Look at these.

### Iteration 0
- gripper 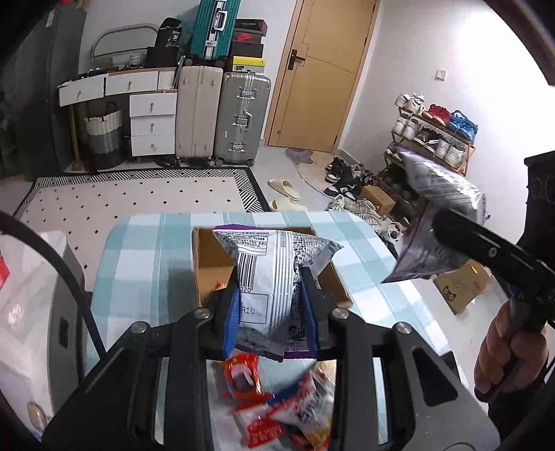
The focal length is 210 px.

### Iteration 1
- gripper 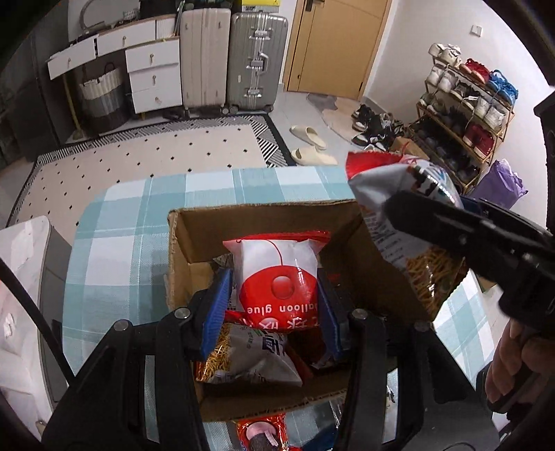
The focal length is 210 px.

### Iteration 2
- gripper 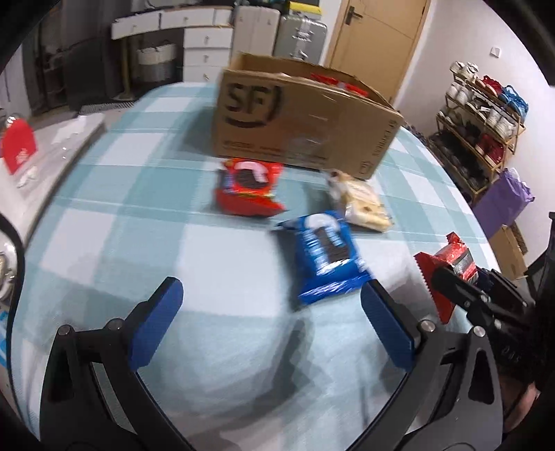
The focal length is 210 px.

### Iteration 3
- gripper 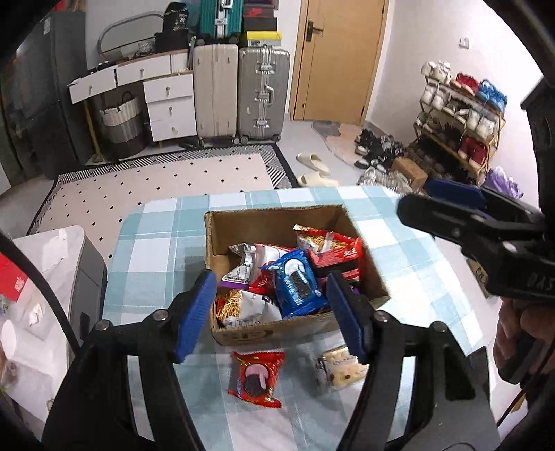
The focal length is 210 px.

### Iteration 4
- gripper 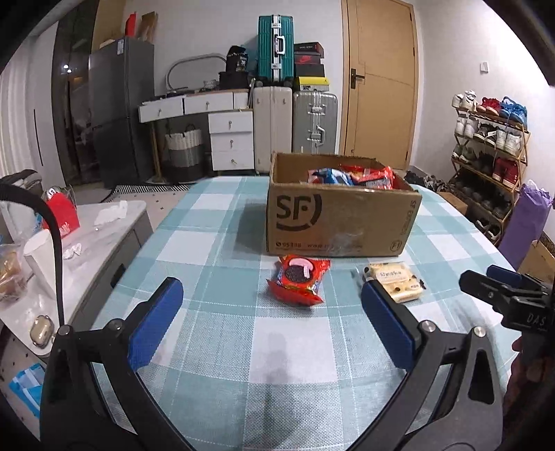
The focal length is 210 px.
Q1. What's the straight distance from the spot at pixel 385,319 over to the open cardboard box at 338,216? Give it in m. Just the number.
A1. 0.19

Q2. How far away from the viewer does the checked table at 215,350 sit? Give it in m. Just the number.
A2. 0.17

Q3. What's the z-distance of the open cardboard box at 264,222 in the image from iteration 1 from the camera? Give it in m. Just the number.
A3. 0.20

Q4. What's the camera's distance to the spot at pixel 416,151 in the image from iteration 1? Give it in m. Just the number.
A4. 1.18

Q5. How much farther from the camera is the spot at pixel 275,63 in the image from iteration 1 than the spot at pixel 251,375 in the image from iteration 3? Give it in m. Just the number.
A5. 0.96

